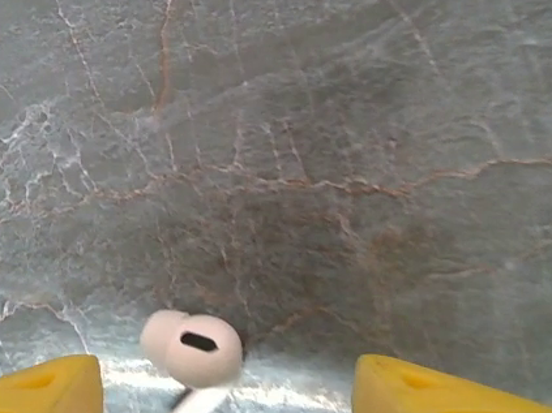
Teleop check — nudging the hand 2.7 cm forward, would it still be short of the pinched white earbud at [199, 349]?
no
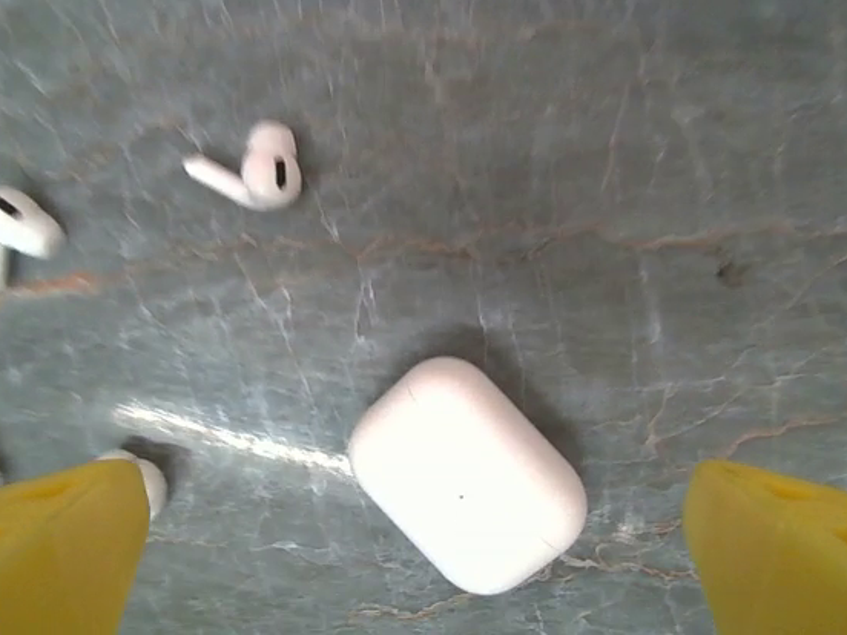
Teleop check — nudging the hand 9 cm forward, would it still be short of the white case at [445, 454]?
no
